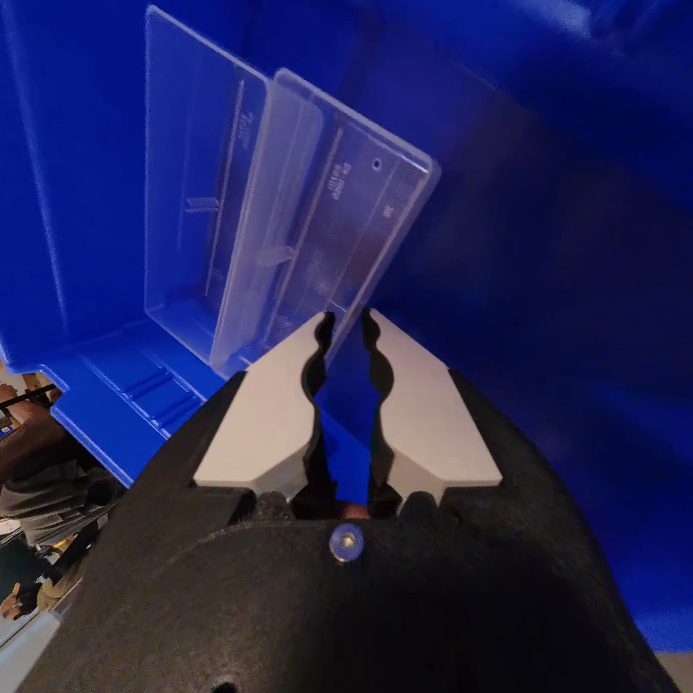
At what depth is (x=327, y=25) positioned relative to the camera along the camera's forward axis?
11.2 centimetres

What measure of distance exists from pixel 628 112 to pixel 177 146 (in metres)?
0.16

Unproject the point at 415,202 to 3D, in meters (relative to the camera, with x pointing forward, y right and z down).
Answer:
(0.116, 0.028, -0.058)

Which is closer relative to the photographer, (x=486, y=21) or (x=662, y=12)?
(x=662, y=12)

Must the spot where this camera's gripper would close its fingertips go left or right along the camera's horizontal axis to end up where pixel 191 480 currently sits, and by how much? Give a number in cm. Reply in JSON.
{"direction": "left", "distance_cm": 3.4}

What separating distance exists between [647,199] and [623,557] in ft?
0.54

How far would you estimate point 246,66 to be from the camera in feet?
0.32

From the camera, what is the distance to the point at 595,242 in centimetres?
10.3

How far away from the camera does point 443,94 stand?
0.11 metres

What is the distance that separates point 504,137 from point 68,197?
17.2cm

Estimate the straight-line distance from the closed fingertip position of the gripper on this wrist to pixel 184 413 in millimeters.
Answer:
110

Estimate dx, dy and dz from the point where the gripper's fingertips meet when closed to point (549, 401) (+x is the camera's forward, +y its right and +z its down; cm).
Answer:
(-2.0, 9.2, 4.1)

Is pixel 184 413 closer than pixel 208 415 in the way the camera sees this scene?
No

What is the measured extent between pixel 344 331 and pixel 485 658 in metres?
0.12

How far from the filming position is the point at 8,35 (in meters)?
0.08

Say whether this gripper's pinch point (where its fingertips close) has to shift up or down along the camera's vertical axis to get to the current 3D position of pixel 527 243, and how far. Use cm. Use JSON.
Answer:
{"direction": "up", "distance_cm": 2.4}

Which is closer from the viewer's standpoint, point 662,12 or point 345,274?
point 662,12

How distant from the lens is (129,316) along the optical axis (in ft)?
0.60

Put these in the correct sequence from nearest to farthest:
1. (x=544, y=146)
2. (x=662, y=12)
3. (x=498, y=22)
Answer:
(x=662, y=12)
(x=498, y=22)
(x=544, y=146)

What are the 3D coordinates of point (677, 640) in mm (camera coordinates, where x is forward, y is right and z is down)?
(145, 165, 147)

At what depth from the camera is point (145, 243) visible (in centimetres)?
15.9

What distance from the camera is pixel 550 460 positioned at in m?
0.14

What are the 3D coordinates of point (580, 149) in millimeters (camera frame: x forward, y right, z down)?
(95, 76, -64)

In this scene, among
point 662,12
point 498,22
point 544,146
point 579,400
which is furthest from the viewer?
point 579,400

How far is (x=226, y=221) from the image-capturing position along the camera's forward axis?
0.559 feet

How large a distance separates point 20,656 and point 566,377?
7.59 metres

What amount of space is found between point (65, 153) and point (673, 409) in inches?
9.90
